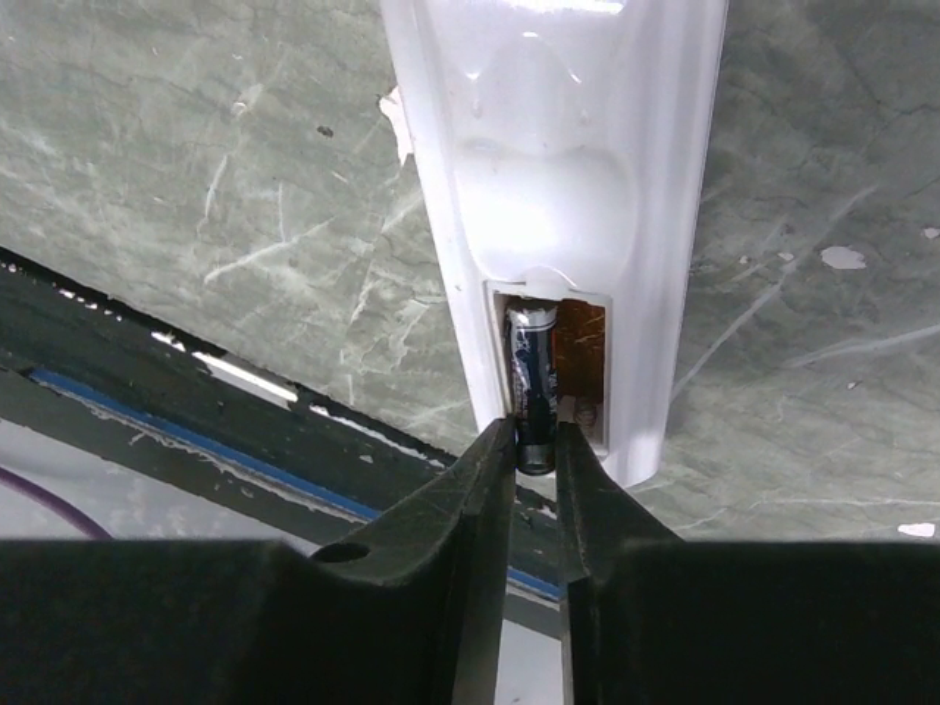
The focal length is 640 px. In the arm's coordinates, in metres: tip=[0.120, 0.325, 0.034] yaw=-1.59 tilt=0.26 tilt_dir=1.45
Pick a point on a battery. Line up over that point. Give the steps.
Battery: at (528, 315)
Spot straight below the gripper: (559, 358)
Gap right in the image: about -0.003 m
Gap up in the image: about 0.032 m
Image right, in the arm's axes = (cos(yaw), sin(yaw)) = (cos(-1.59), sin(-1.59)) = (-0.019, -1.000)
Image up, in the arm's axes = (-sin(yaw), cos(yaw)) = (1.000, -0.019)
Move = gap right * image right + gap up * image up = -0.003 * (-0.019, -1.000) + 0.032 * (1.000, -0.019) = (0.032, 0.002) m
New position = tip + move = (0.120, 0.325) + (0.032, 0.002) = (0.152, 0.327) m
Distance to move = sqrt(0.032^2 + 0.002^2) = 0.032 m
Lined up before the move (within 0.02 m)? 0.032 >= 0.02, so no
